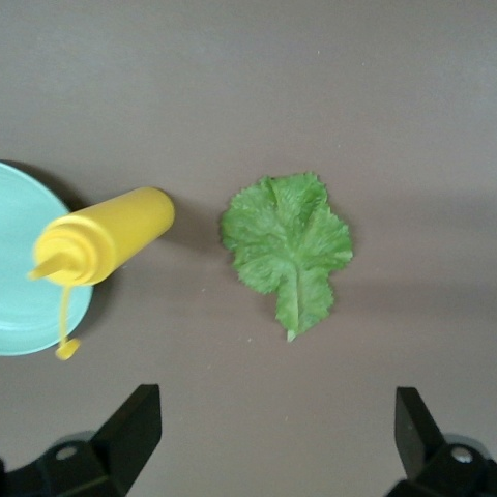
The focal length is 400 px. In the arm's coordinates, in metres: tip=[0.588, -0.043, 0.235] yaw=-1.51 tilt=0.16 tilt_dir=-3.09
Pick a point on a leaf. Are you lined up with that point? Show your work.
Leaf: pixel (281, 230)
Going straight down, the gripper lands at: (294, 248)
Gap right in the image ~ -0.012 m
Gap up in the image ~ 0.018 m
Image right, in the arm's axes = (cos(yaw), sin(yaw)) = (cos(-1.51), sin(-1.51)) = (0.061, -0.998)
Image up, in the arm's axes = (-sin(yaw), cos(yaw)) = (0.998, 0.061)
Move = gap right * image right + gap up * image up = -0.012 * (0.061, -0.998) + 0.018 * (0.998, 0.061) = (0.017, 0.013) m
Goal = tip + move = (0.588, -0.043) + (0.017, 0.013) = (0.605, -0.030) m
Length of the move = sqrt(0.017**2 + 0.013**2) = 0.021 m
Lined up (within 0.02 m)? 0.021 >= 0.02, so no
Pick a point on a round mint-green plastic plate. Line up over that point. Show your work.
Round mint-green plastic plate: pixel (17, 310)
Going straight down, the gripper lands at: (294, 248)
Gap right in the image ~ -0.287 m
Gap up in the image ~ -0.064 m
Image right, in the arm's axes = (cos(yaw), sin(yaw)) = (cos(-1.51), sin(-1.51)) = (0.061, -0.998)
Image up, in the arm's axes = (-sin(yaw), cos(yaw)) = (0.998, 0.061)
Move = gap right * image right + gap up * image up = -0.287 * (0.061, -0.998) + (-0.064) * (0.998, 0.061) = (-0.081, 0.283) m
Goal = tip + move = (0.588, -0.043) + (-0.081, 0.283) = (0.507, 0.240) m
Length of the move = sqrt((-0.081)**2 + 0.283**2) = 0.294 m
Lined up already (within 0.02 m)? 0.294 >= 0.02, so no
